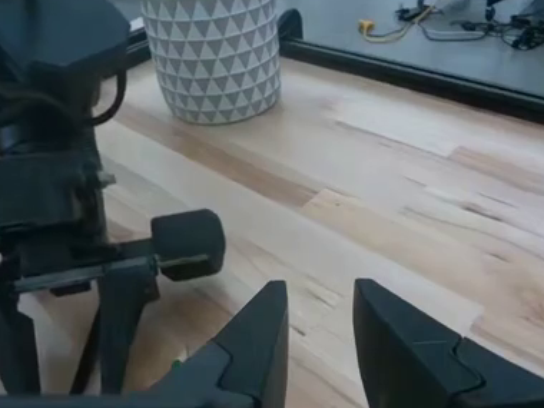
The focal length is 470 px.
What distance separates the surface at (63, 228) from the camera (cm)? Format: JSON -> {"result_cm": 25.1}
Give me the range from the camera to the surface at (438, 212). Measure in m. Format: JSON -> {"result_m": 0.345}
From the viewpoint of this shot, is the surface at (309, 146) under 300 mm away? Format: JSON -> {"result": false}
